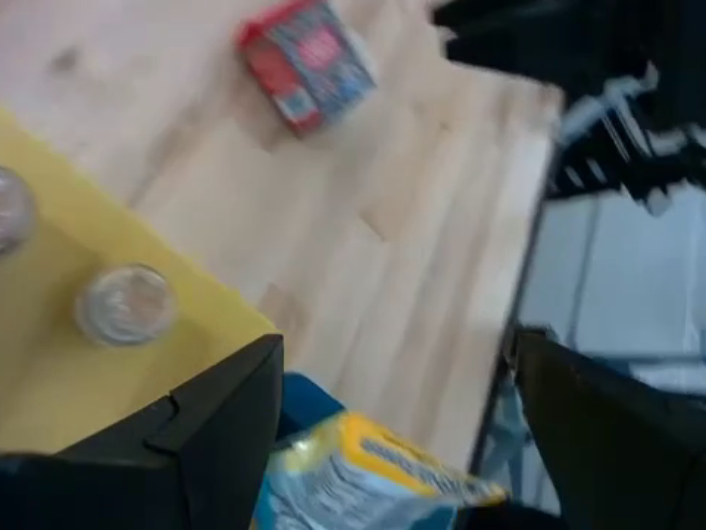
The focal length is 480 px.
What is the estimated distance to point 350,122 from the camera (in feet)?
1.316

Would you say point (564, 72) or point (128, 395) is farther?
point (128, 395)

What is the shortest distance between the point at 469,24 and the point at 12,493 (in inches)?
11.76

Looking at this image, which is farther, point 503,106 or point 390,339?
point 503,106

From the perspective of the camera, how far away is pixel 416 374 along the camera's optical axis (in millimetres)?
424

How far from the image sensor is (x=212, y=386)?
77 mm

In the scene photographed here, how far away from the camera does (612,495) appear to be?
2.86 inches

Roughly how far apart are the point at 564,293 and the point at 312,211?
2274 mm

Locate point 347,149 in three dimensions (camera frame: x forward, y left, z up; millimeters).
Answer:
(396, 4, 95)

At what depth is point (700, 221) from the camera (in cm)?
390.0

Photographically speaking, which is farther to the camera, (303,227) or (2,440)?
(303,227)

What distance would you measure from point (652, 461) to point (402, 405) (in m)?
0.356

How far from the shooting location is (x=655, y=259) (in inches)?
125.31

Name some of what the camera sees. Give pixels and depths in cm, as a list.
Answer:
- tin (306, 62): 32.0 cm

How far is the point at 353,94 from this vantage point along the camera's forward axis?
345 millimetres

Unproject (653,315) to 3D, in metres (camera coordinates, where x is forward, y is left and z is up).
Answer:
(3.072, -1.978, -0.334)

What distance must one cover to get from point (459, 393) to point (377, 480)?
236mm

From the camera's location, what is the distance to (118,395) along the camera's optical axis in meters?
0.265
